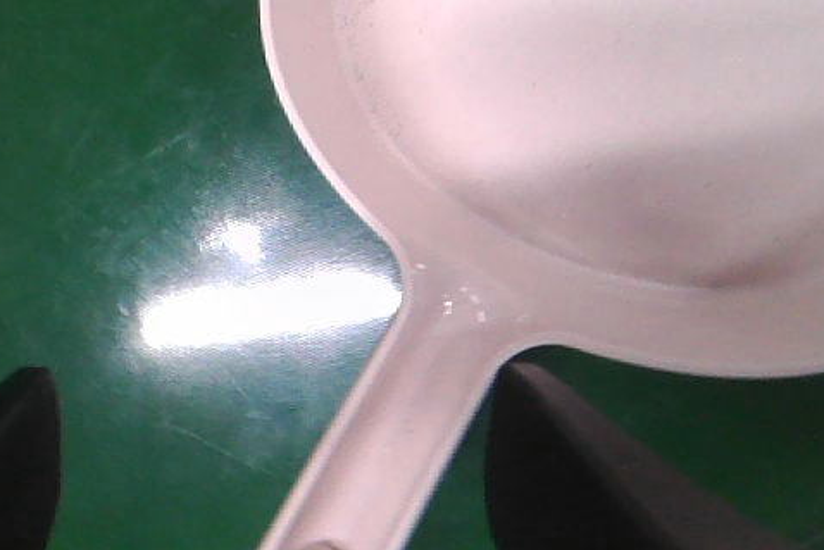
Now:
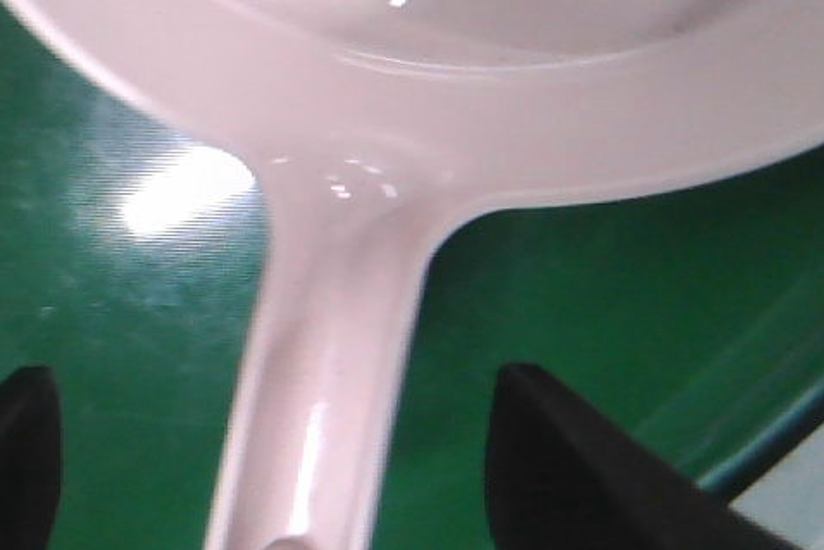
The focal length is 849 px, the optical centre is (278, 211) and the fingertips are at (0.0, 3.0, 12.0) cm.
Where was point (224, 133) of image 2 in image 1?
[393, 234]
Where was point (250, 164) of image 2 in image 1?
[405, 265]
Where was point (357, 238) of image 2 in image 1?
[455, 342]
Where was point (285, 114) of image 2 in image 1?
[432, 244]
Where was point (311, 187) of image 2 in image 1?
[431, 295]
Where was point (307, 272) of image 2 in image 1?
[414, 350]
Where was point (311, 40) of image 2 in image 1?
[457, 207]
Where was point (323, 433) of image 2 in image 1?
[381, 473]
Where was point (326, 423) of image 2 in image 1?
[387, 466]
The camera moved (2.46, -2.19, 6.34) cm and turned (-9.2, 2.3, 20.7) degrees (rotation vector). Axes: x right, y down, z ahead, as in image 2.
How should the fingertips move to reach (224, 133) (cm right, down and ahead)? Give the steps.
In image 1: (393, 234)
Lens distortion: small
Without the rotation = (393, 234) rotated by (9.2, -2.3, -20.7) degrees = (336, 64)
Shift in x = 336 - 224 = 112 px
Pixels from centre = 336 - 278 = 58 px
Depth = (focal length × move right - pixels from centre × move ahead) / shift = (849 × 2.46 - 58 × 6.34) / 112 = (2088.54 - 367.72) / 112 = 1720.82 / 112 = 15.4 cm
Right of the camera = (x - centre x) × depth / focal length = (224 - 278) × 15.4 / 849 = -1.0 cm
Down from the camera = (y - centre y) × depth / focal length = (133 - 211) × 15.4 / 849 = -1.4 cm
From the fingertips = (right, down, depth) - fingertips = (-1.0, -1.4, 15.4) - (0.0, 3.0, 12.0) = (-1.0, -4.4, 3.4) cm
Between the fingers? no
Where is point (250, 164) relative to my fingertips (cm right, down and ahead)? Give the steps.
In image 1: (405, 265)
Lens distortion: small
Without the rotation = (405, 265) rotated by (9.2, -2.3, -20.7) degrees = (358, 89)
Shift in x = 358 - 250 = 108 px
Pixels from centre = 358 - 278 = 80 px
Depth = (focal length × move right - pixels from centre × move ahead) / shift = (849 × 2.46 - 80 × 6.34) / 108 = (2088.54 - 507.2) / 108 = 1581.34 / 108 = 14.6 cm
Right of the camera = (x - centre x) × depth / focal length = (250 - 278) × 14.6 / 849 = -0.5 cm
Down from the camera = (y - centre y) × depth / focal length = (164 - 211) × 14.6 / 849 = -0.8 cm
From the fingertips = (right, down, depth) - fingertips = (-0.5, -0.8, 14.6) - (0.0, 3.0, 12.0) = (-0.5, -3.8, 2.6) cm
Between the fingers? no
